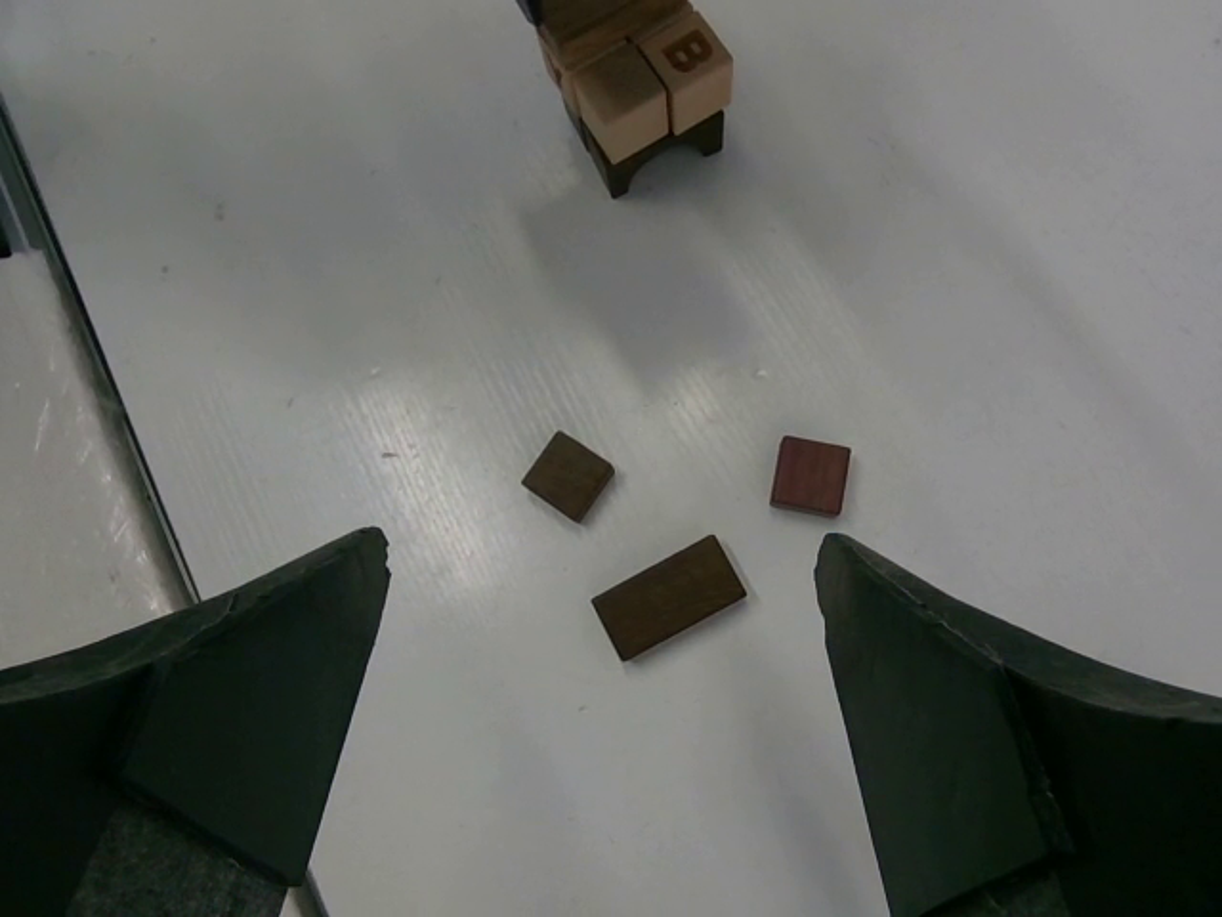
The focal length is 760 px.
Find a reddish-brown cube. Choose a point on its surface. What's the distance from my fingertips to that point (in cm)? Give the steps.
Where the fingertips would meet: pixel (599, 548), depth ≈ 14.9 cm
Reddish-brown cube: pixel (812, 469), depth ≈ 31.9 cm
Forward = object depth − fingertip depth = 31.9 − 14.9 = 17.0 cm
Right of the fingertips ≈ 8.4 cm
Down from the fingertips ≈ -1.2 cm
Straight-line distance = √(forward² + right² + down²) = √(17.0² + 8.4² + (-1.2)²) = 19.0 cm
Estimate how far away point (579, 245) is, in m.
0.364
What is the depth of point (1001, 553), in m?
0.317
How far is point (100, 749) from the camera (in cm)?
7.0
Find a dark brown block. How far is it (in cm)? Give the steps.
Position in the image: (694, 583)
Edges: (608, 631), (730, 565)
Size in the image = √((730 − 608)² + (631 − 565)²) = 139 px
Actual size ≈ 5.8 cm
Depth = focal length × actual size ÷ size in the image = 760 × 5.8 ÷ 139 = 31.7 cm
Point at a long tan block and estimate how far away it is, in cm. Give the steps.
Position in the image: (694, 65)
Edges: (664, 83), (727, 52)
Size in the image = √((727 − 664)² + (83 − 52)²) = 70 px
Actual size ≈ 3.0 cm
Depth = focal length × actual size ÷ size in the image = 760 × 3.0 ÷ 70 = 32.6 cm
